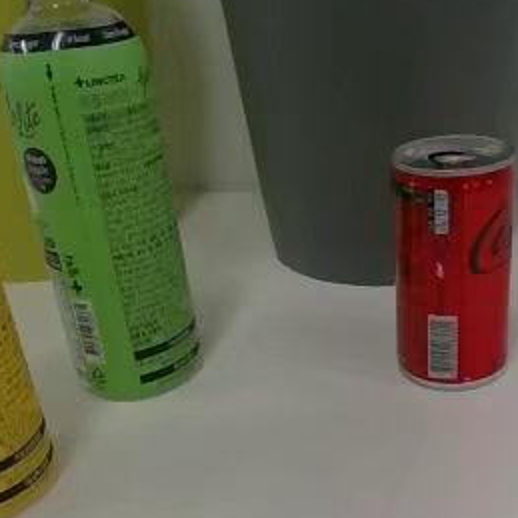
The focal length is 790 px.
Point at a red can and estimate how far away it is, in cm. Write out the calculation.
Pixel: (453, 263)
Opposite edges: (453, 137), (453, 387)
Apparent span = 387 - 137 = 250 px
Real span ~ 11.2 cm
Distance = focal length * real span / apparent span = 790 * 11.2 / 250 = 35.4 cm
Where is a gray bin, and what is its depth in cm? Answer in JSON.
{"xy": [381, 31], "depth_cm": 38.6}
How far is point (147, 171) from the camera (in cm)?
33.6
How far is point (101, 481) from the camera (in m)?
0.330
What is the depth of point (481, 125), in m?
0.424
